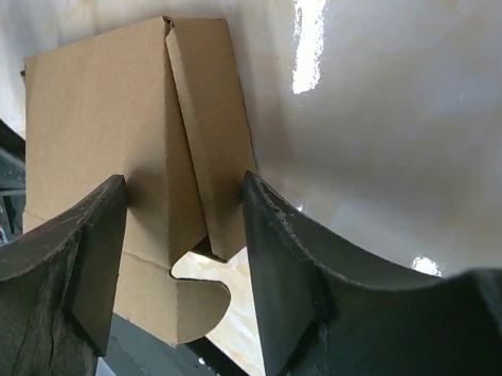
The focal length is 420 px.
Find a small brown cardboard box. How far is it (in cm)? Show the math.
Position in the image: (138, 102)
Edge pixels: (138, 325), (140, 22)
Apparent size = √((140 - 138)² + (325 - 22)²) = 303 px
Real size ≈ 10.9 cm
Distance = focal length · real size / apparent size = 420 · 10.9 / 303 = 15.1 cm
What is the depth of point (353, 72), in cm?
11.8
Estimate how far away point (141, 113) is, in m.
0.14
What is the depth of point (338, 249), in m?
0.08
